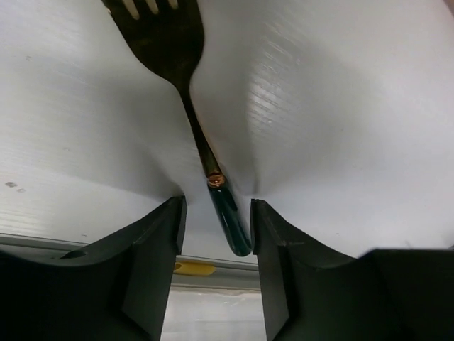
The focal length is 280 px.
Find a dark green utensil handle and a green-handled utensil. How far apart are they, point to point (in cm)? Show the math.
Dark green utensil handle: at (221, 195), depth ~ 13.8 cm
Green-handled utensil: at (161, 30), depth ~ 8.2 cm
Difference in the image plane ~ 5.6 cm
Depth difference = 13.8 - 8.2 = 5.6 cm
Distance = sqrt(difference in the image plane**2 + depth difference**2) = sqrt(5.6**2 + 5.6**2) = 7.9 cm
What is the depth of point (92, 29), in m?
0.079
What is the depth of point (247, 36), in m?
0.087
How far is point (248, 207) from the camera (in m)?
0.164
